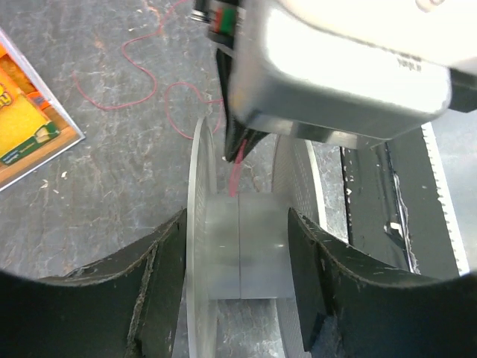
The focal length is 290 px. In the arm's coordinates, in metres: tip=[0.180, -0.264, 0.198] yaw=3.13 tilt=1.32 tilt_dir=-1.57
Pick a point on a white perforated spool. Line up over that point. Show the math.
White perforated spool: pixel (295, 179)
Going straight down, the gripper lands at: (241, 237)
Gap right in the picture ~ 0.036 m
Gap up in the picture ~ 0.033 m
Picture right, in the arm's axes = (cos(yaw), sin(yaw)) = (cos(3.13), sin(3.13)) = (-1.000, 0.012)
Picture up, in the arm's axes = (-sin(yaw), cos(yaw)) = (-0.012, -1.000)
Move = gap right * picture right + gap up * picture up = 0.036 * (-1.000, 0.012) + 0.033 * (-0.012, -1.000) = (-0.036, -0.033) m
Goal = tip + move = (0.180, -0.264) + (-0.036, -0.033) = (0.144, -0.297) m
Distance to move = sqrt((-0.036)**2 + (-0.033)**2) = 0.049 m
Lined up to begin with (within 0.02 m)? 0.049 >= 0.02, so no
